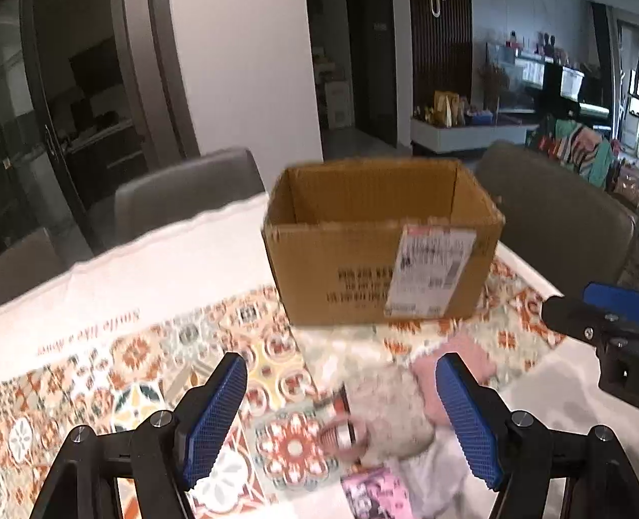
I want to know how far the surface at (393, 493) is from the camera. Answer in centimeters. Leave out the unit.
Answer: 19.1
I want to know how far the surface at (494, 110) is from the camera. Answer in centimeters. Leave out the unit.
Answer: 223.9
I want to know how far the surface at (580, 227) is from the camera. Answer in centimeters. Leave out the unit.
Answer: 35.9
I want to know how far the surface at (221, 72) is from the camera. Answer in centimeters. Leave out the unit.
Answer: 110.8
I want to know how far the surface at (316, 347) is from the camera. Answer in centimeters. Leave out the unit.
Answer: 34.9
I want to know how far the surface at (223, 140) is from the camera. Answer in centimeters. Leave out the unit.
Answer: 129.4
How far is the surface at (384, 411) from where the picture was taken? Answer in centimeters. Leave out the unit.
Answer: 26.2
